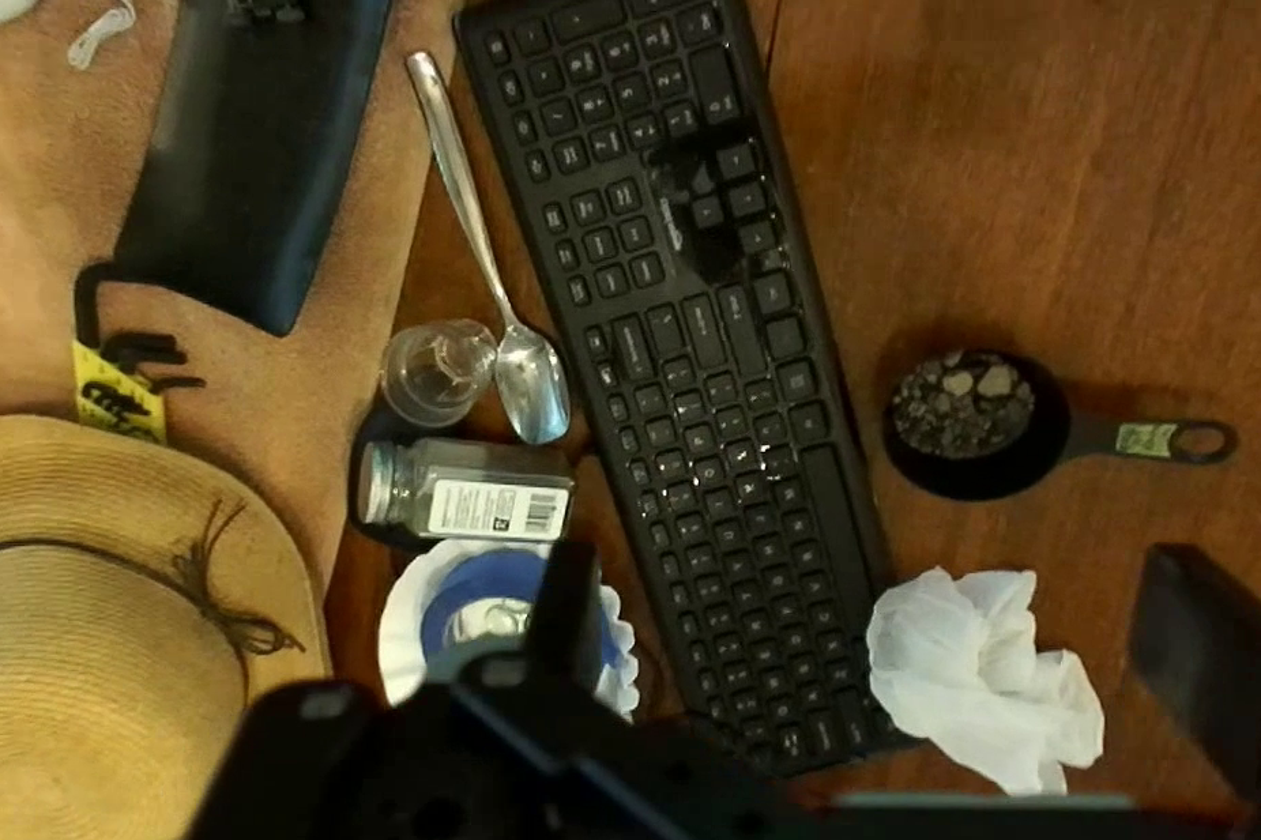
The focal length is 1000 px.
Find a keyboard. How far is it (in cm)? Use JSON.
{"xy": [687, 370], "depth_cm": 52.7}
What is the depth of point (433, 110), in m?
0.51
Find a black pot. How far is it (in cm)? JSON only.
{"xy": [1036, 437], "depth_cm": 52.3}
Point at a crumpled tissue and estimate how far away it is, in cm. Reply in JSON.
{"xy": [989, 675], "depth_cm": 55.6}
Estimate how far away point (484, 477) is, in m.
0.53
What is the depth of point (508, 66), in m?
0.49
